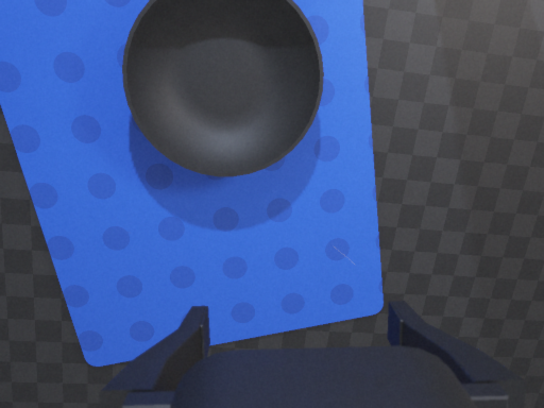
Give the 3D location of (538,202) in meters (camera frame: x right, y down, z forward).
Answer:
(0.256, -0.002, 0.452)

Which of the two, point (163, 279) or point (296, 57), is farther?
point (163, 279)

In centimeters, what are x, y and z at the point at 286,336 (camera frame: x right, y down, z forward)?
(1.4, 13.2, 46.8)

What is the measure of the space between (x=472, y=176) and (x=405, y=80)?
0.373 feet

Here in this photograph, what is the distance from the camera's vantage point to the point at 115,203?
0.402 metres

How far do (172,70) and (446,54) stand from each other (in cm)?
22.8

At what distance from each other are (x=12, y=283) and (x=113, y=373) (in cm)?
12.9

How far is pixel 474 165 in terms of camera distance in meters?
0.432

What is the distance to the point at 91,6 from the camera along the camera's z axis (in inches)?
13.84

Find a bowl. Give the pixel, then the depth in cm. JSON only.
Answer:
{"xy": [223, 81], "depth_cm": 37.6}

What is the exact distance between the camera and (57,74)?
1.194ft

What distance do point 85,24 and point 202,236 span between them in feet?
0.636

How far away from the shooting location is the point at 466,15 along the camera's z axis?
38.8 cm

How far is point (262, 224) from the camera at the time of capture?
424 mm

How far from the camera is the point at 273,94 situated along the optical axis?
38.2cm

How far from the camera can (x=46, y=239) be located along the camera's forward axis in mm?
405

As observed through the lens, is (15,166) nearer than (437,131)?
Yes

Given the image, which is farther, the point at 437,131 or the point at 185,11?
the point at 437,131
